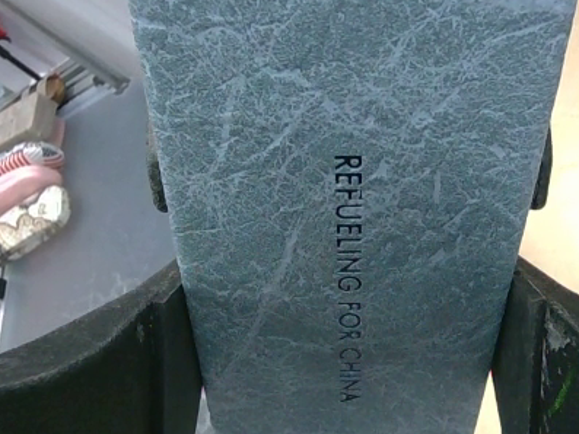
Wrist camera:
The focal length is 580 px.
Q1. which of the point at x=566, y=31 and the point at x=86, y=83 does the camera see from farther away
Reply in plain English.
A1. The point at x=86, y=83 is the more distant one.

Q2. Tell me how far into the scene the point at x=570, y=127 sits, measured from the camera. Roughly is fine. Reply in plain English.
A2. Its depth is about 0.44 meters.

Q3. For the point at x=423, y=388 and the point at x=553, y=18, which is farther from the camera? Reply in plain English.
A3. The point at x=423, y=388 is further away.

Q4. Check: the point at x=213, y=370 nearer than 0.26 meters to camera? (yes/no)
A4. Yes

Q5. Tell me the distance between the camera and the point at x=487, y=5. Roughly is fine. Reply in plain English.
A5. It's about 0.08 meters away.

